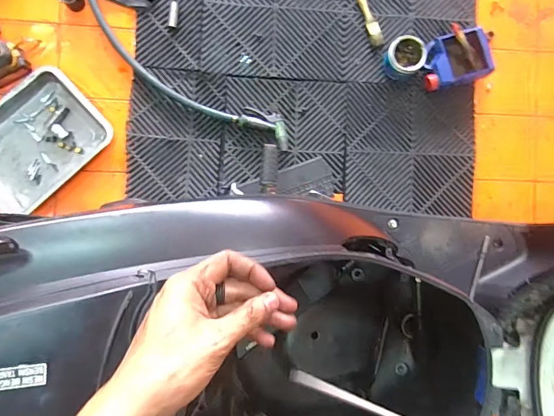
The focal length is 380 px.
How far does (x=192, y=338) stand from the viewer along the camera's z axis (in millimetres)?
261

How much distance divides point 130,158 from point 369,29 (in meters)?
0.755

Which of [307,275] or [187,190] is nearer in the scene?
[307,275]

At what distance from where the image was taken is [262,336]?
314 millimetres

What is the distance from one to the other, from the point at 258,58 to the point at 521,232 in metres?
0.801

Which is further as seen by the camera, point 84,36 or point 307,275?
point 84,36

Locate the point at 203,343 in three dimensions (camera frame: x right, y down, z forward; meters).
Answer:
(-0.050, 0.092, 0.263)

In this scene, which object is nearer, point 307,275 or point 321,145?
point 307,275

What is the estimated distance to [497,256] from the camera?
82.6cm

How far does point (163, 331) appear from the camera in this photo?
26.0 centimetres

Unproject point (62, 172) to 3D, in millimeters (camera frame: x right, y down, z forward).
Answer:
(-569, -96, 1046)

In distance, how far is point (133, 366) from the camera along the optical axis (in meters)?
0.255

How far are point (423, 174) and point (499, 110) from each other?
287 mm

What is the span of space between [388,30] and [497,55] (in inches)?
13.21

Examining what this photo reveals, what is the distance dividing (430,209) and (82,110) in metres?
1.001

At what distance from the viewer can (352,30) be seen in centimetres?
106.4

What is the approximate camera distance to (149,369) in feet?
0.820

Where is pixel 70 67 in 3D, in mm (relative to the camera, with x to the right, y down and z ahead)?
(-557, -381, 1057)

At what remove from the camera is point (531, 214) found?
107.6 centimetres

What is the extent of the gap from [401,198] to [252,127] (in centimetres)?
47.3

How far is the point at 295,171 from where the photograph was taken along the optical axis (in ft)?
3.509
